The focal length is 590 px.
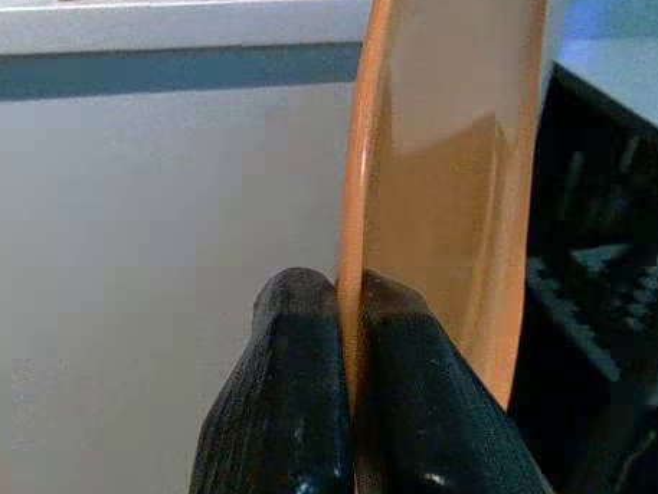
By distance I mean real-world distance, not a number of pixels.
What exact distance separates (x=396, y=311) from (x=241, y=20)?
41.0 cm

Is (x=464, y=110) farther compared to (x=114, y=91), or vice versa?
(x=114, y=91)

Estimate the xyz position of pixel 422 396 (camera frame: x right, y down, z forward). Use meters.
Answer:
(0.010, 0.017, 0.066)

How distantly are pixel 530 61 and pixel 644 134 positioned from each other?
31.3 cm

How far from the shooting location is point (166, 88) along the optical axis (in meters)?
0.468

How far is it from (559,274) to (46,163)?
71.5 cm

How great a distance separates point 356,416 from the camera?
0.245ft

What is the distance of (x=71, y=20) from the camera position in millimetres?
422

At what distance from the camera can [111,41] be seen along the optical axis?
43.4 cm

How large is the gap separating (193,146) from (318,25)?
0.146 m

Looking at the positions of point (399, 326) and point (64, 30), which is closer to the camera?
point (399, 326)

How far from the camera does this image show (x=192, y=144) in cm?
49.8

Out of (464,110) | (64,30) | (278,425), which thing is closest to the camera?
(278,425)

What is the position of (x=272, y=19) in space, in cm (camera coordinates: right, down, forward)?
(-4.3, -17.3, 44.2)

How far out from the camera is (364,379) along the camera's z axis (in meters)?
0.074

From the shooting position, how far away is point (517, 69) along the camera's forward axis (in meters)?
0.183

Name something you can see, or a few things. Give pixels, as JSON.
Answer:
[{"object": "orange plate", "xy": [461, 144]}]

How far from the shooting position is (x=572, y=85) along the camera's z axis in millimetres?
542
